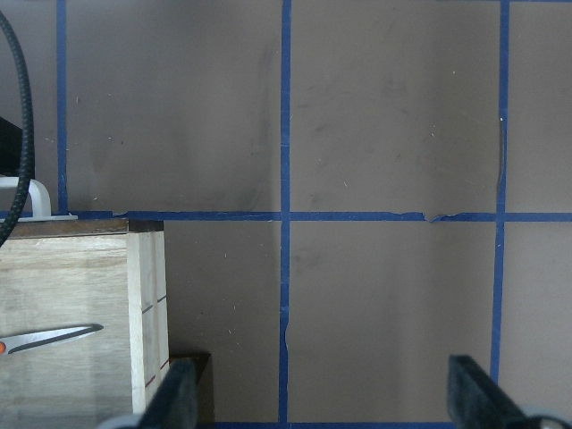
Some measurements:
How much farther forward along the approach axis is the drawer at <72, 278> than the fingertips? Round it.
18 cm
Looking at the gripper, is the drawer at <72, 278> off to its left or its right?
left
